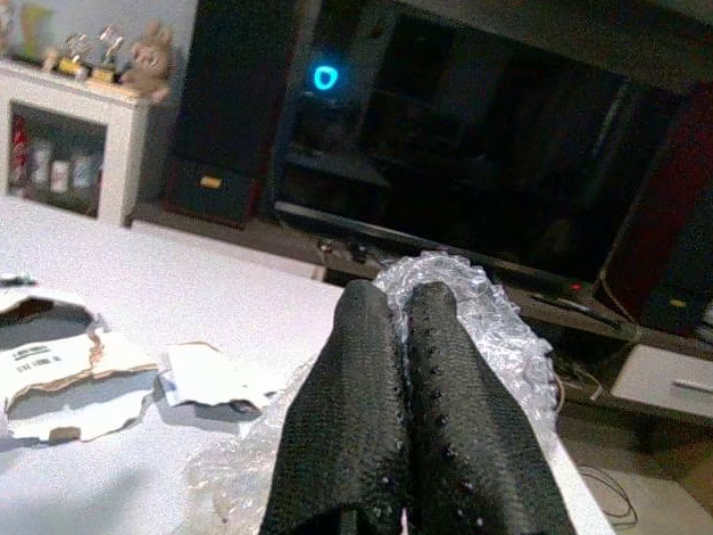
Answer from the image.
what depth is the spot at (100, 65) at 134.6 centimetres
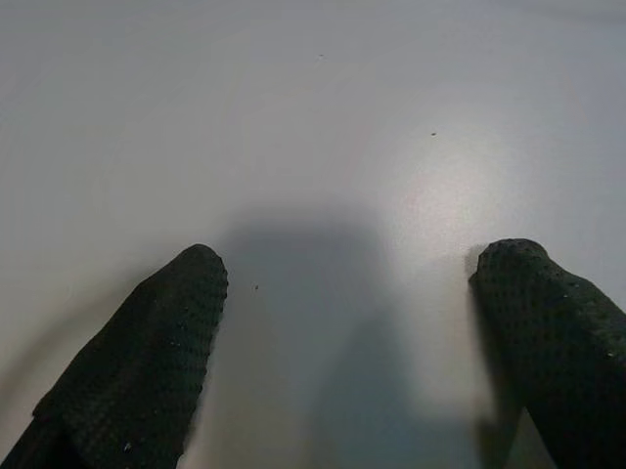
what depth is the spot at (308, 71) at 12.4 centimetres
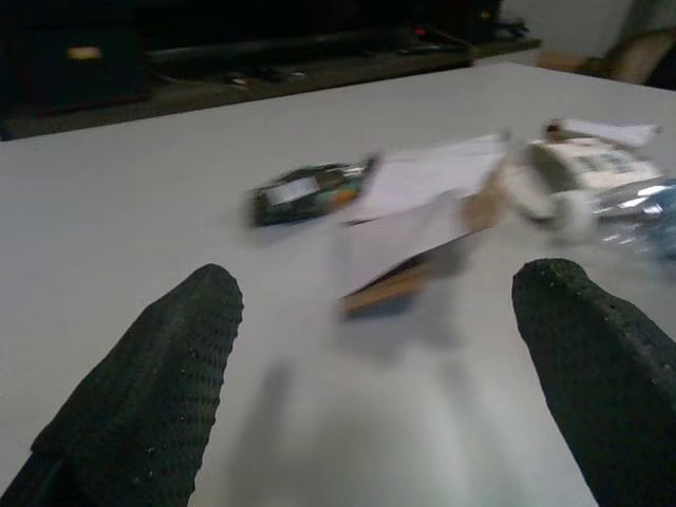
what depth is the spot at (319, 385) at 19.0 centimetres
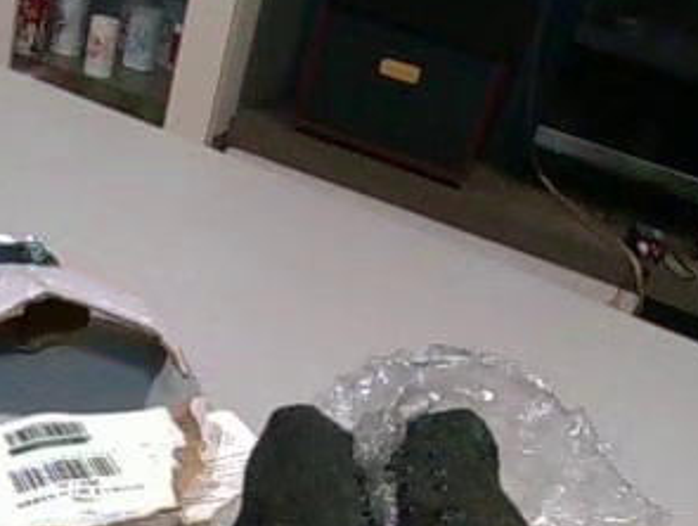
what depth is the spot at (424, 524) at 7.5 centimetres
